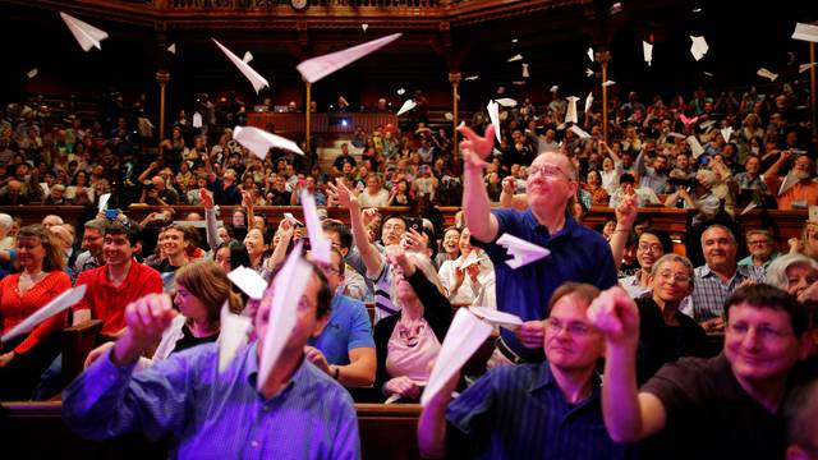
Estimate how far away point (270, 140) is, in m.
1.729
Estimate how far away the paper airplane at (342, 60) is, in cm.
185.8
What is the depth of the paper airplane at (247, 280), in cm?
162.1
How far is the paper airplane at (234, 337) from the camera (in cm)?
139.8
